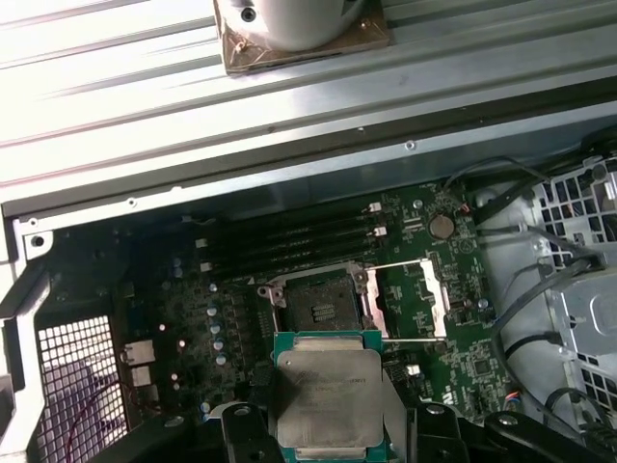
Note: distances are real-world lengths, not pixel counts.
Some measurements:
The straight-line distance between point (151, 364) and point (532, 386) is 32.4 centimeters.
In camera coordinates, point (608, 272) has a depth of 24.6 centimeters.
Seen from the camera, point (579, 383) lies at a depth of 32.8 centimeters.
The actual distance between point (349, 326) and point (402, 295) is close to 5.2 centimeters.
From the lens, point (607, 289) is about 24.3 centimeters away.
Along the camera's viewing axis, point (349, 326) is 32.1 centimeters out.
Along the camera's viewing axis, point (402, 295) is 32.6 centimeters out.
